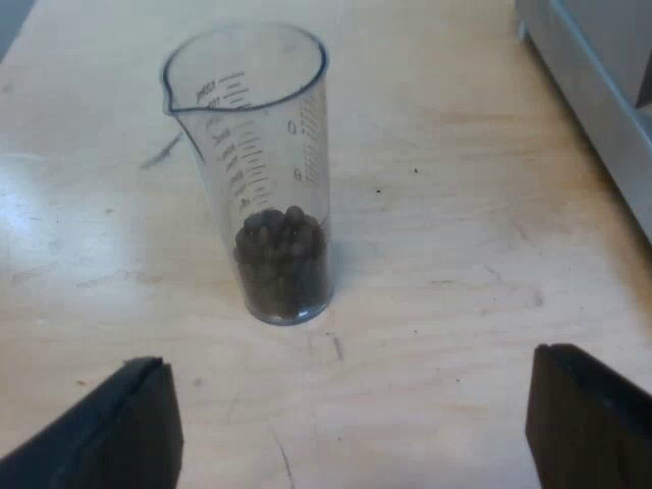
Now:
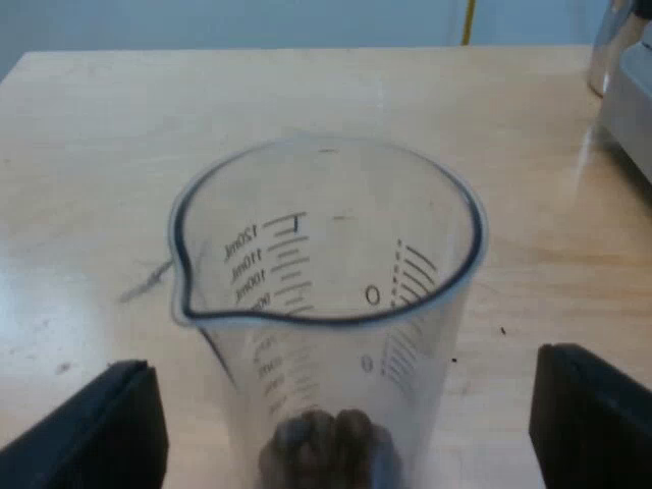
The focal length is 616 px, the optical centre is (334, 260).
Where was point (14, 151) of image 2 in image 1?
[48, 67]
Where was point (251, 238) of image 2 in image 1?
[211, 90]
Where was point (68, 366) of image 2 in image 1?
[111, 210]
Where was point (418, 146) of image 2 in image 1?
[369, 42]
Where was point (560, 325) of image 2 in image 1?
[459, 164]
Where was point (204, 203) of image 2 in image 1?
[180, 63]
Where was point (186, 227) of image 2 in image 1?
[170, 75]
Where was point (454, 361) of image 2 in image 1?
[378, 191]
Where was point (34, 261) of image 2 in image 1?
[76, 145]
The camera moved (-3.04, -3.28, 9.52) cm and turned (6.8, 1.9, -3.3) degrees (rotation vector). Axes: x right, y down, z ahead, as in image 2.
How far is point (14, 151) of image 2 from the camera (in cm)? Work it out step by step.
In image 1: (48, 67)
Lens distortion: small
Corrected for the turn = (48, 67) rotated by (-6.8, -1.9, 3.3) degrees = (42, 126)
Disparity in x = 42 - 14 = 28 px
Pixels from centre = 42 - 334 = -292 px
Depth = (focal length * move right - pixels from centre * move ahead) / disparity = (616 * (-3.04) - (-292) * 9.52) / 28 = (-1872.64 - (-2779.84)) / 28 = 907.2 / 28 = 32.4 cm
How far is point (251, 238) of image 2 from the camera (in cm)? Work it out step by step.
In image 1: (211, 90)
Lens distortion: small
Corrected for the turn = (211, 90) rotated by (-6.8, -1.9, 3.3) degrees = (201, 158)
Disparity in y = 158 - 238 = -80 px
Pixels from centre = 158 - 260 = -102 px
Depth = (focal length * move down - pixels from centre * move ahead) / disparity = (616 * (-3.28) - (-102) * 9.52) / (-80) = (-2020.48 - (-971.04)) / (-80) = -1049.44 / (-80) = 13.1 cm
